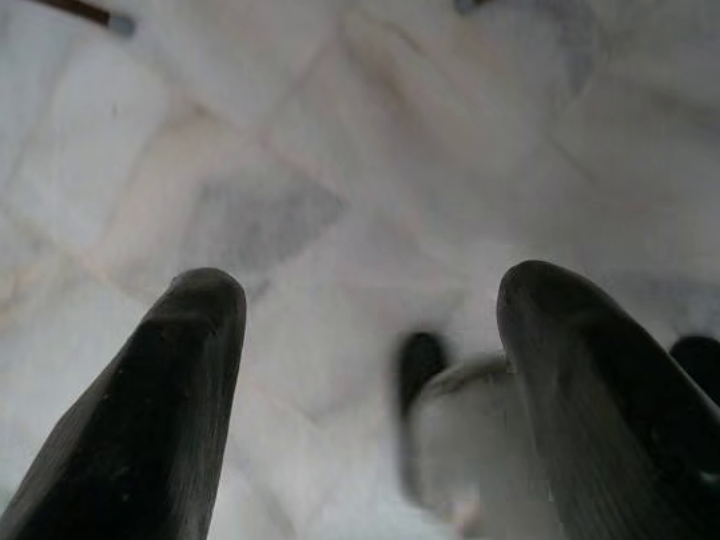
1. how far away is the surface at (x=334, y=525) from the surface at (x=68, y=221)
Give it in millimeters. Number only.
505
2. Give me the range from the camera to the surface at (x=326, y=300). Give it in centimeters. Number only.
65.6
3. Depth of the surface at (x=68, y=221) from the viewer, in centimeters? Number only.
68.3
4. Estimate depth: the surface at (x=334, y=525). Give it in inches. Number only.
25.5
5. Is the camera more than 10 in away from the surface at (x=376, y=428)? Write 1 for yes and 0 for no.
1
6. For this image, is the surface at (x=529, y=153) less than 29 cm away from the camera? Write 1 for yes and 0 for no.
0
